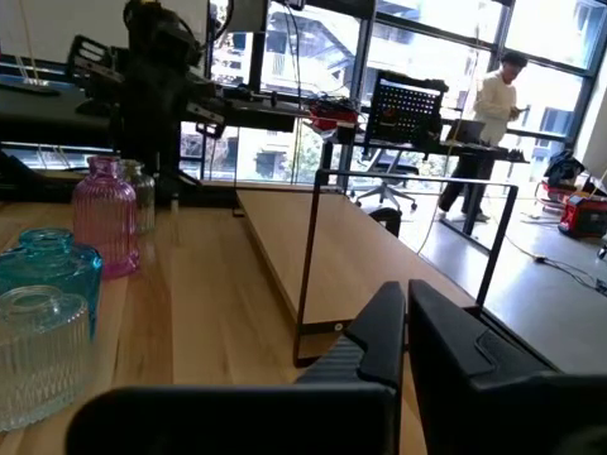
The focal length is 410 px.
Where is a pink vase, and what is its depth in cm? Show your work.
Position in the image: (103, 201)
Edge pixels: (101, 156), (108, 279)
Apparent span = √((108 - 101)² + (279 - 156)²) = 123 px
Real span ≈ 13.1 cm
Distance from the camera = focal length × real span / apparent span = 410 × 13.1 / 123 = 43.7 cm
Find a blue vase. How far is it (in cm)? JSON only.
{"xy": [49, 260], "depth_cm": 30.8}
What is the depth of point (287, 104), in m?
1.22
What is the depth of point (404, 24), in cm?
374.6
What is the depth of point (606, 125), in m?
4.76
